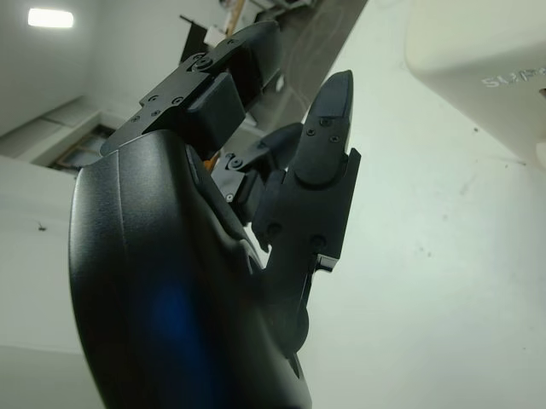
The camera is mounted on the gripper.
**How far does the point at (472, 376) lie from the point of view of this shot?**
0.148 meters

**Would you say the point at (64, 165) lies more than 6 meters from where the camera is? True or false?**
False

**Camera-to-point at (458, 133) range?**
0.197 meters

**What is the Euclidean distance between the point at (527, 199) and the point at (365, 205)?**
0.125 meters

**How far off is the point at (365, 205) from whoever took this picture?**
0.260 meters

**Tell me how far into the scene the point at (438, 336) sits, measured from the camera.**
0.171 meters

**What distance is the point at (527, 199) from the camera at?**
0.149 meters

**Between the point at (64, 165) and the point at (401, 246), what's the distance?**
3.327 meters

